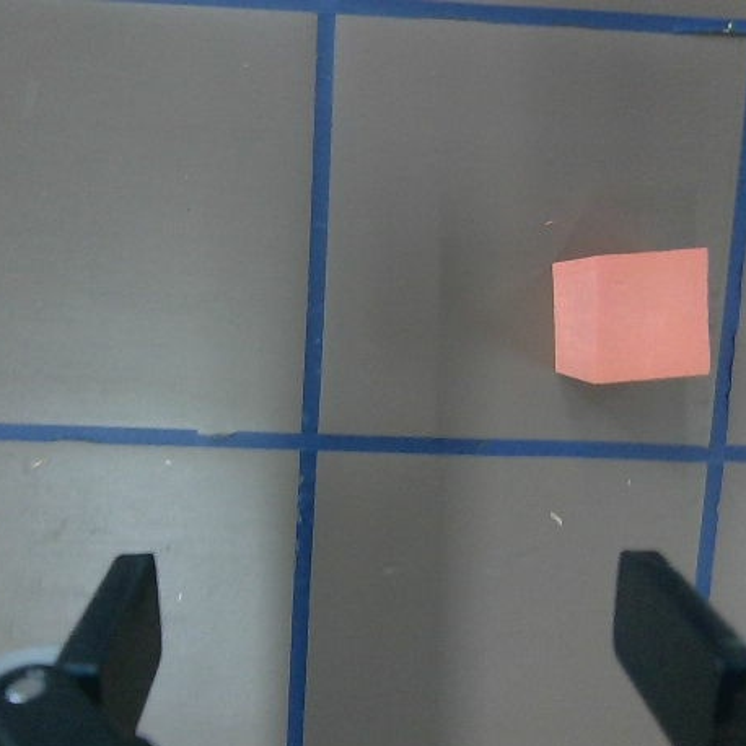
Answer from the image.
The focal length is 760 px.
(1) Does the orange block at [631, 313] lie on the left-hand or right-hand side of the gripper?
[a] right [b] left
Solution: a
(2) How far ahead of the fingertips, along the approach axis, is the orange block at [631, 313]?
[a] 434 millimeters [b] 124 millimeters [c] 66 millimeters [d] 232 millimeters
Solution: d
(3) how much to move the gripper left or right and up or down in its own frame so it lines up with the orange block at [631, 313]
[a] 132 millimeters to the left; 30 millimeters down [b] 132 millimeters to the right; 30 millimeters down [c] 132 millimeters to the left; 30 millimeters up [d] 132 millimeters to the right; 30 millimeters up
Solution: d
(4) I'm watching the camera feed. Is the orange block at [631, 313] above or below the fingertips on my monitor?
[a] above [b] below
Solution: a
